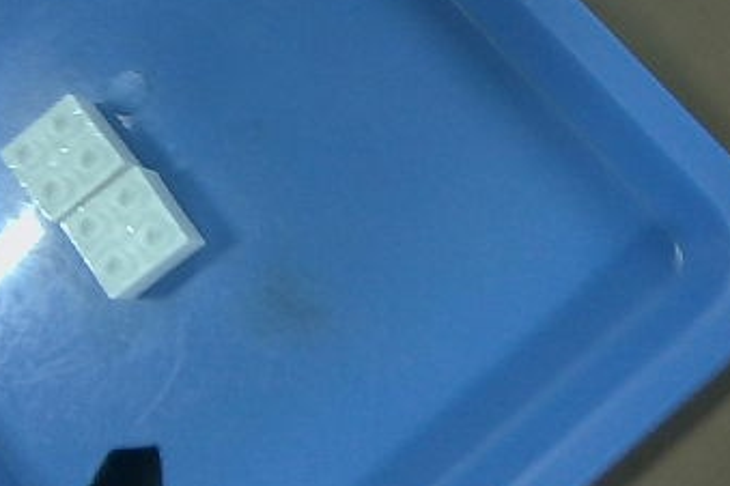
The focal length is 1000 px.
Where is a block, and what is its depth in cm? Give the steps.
Position in the image: (132, 233)
Edge pixels: (99, 189), (163, 276)
Span in the image = √((163 - 99)² + (276 - 189)²) = 108 px
Real span ≈ 3.6 cm
Depth = focal length × real span / span in the image = 1000 × 3.6 / 108 = 33.3 cm
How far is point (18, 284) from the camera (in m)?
0.348
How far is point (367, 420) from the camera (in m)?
0.326
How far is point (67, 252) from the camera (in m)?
0.348
